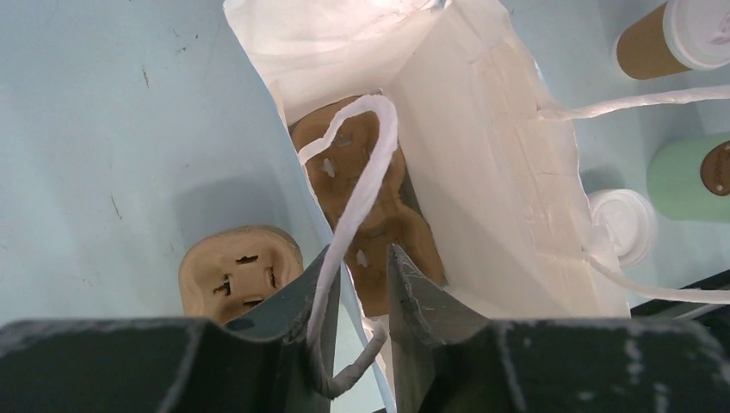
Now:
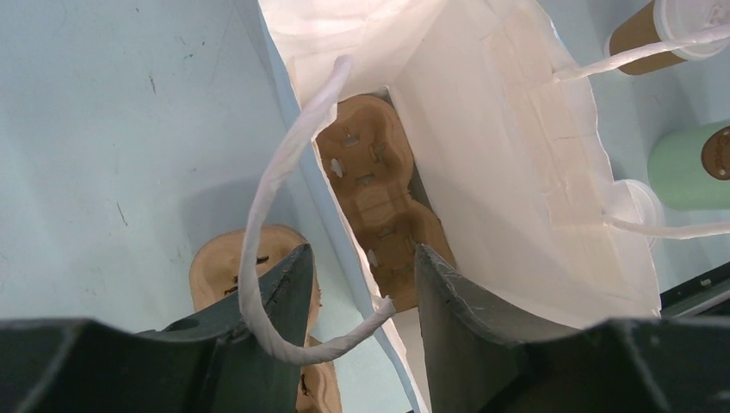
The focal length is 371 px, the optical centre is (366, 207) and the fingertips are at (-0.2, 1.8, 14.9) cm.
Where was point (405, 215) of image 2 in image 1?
[395, 218]
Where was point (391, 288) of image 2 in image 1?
[379, 289]
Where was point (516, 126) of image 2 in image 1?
[501, 153]
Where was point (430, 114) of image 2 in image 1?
[421, 123]
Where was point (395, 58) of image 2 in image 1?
[386, 67]
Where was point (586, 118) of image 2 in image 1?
[569, 159]
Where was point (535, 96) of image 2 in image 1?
[521, 129]
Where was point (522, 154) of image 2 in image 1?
[504, 181]
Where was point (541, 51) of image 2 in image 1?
[526, 88]
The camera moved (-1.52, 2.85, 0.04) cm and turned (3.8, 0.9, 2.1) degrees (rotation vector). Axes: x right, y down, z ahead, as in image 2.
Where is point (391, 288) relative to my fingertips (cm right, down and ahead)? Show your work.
Match in image 1: (379, 289)
Lens distortion: small
Without the rotation = (379, 289) rotated by (-3.8, -0.9, -2.1) degrees = (377, 315)
Parallax in y = 315 − 288 = 27 px
Pixels from centre = 315 − 207 = 108 px
Depth = (focal length × move down − pixels from centre × move ahead) / parallax = (371 × 2.85 − 108 × 0.04) / 27 = (1057.35 − 4.32) / 27 = 1053.03 / 27 = 39.0 cm
Right of the camera = (x − centre x) × depth / focal length = (391 − 366) × 39.0 / 371 = 2.6 cm
Down from the camera = (y − centre y) × depth / focal length = (288 − 207) × 39.0 / 371 = 8.5 cm
From the fingertips = (right, down, depth) − fingertips = (2.6, 8.5, 39.0) − (-0.2, 1.8, 14.9) = (2.8, 6.7, 24.1) cm
If I closed now, would that point be between the fingertips? no
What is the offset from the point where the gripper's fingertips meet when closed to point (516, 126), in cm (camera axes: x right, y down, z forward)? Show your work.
Match in image 1: (501, 153)
Lens distortion: small
Without the rotation = (501, 153) rotated by (-3.8, -0.9, -2.1) degrees = (492, 173)
Parallax in y = 173 − 126 = 47 px
Pixels from centre = 173 − 207 = -34 px
Depth = (focal length × move down − pixels from centre × move ahead) / parallax = (371 × 2.85 − (-34) × 0.04) / 47 = (1057.35 − (-1.36)) / 47 = 1058.71 / 47 = 22.5 cm
Right of the camera = (x − centre x) × depth / focal length = (516 − 366) × 22.5 / 371 = 9.1 cm
Down from the camera = (y − centre y) × depth / focal length = (126 − 207) × 22.5 / 371 = -4.9 cm
From the fingertips = (right, down, depth) − fingertips = (9.1, -4.9, 22.5) − (-0.2, 1.8, 14.9) = (9.3, -6.7, 7.6) cm
If I closed now, would that point be between the fingertips? no
